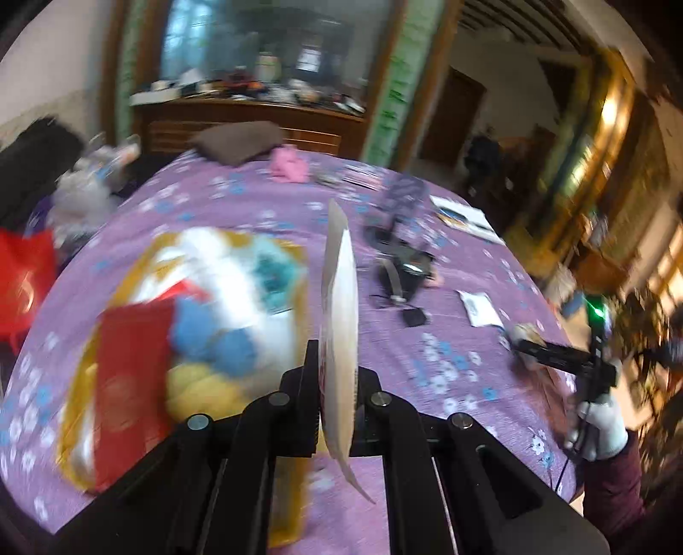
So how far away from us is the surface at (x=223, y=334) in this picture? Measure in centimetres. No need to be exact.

18 cm

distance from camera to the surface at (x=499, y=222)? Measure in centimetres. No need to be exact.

233 cm

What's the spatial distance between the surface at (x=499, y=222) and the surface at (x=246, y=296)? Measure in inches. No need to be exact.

114 in

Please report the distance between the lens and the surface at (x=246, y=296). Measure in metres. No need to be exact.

0.21 m

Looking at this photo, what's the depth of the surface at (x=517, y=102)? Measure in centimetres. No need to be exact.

309 cm

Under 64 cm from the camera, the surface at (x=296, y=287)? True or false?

true

